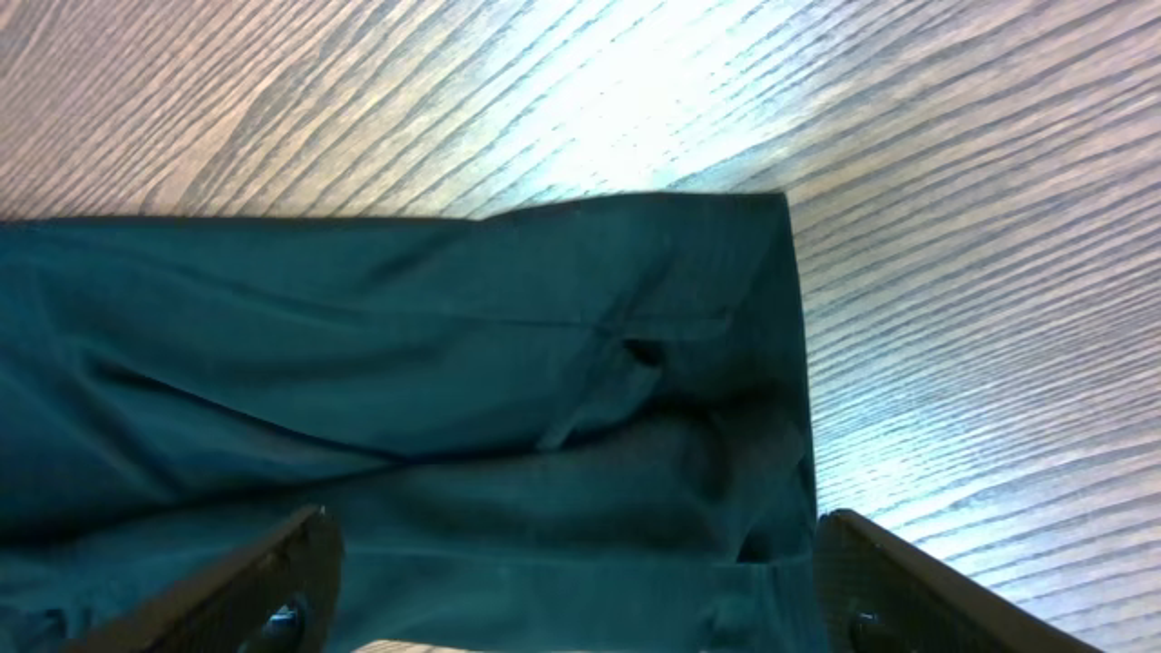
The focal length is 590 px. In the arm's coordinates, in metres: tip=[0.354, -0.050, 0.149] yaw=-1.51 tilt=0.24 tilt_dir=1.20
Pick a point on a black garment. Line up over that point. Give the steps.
Black garment: at (510, 381)
Where the gripper would land: (661, 290)
Error right in the image ≈ -0.066 m
Error up in the image ≈ -0.048 m
Image right, in the arm's axes = (cos(yaw), sin(yaw)) = (cos(-1.51), sin(-1.51)) = (0.061, -0.998)
Image up, in the arm's axes = (-sin(yaw), cos(yaw)) = (0.998, 0.061)
Move = error right × image right + error up × image up = -0.066 × (0.061, -0.998) + (-0.048) × (0.998, 0.061) = (-0.052, 0.063) m
Target = tip + move = (0.354, -0.050) + (-0.052, 0.063) = (0.302, 0.013) m
Distance to move = √((-0.052)² + 0.063²) = 0.082 m
Lined up before the move (within 0.02 m)? 0.082 ≥ 0.02, so no
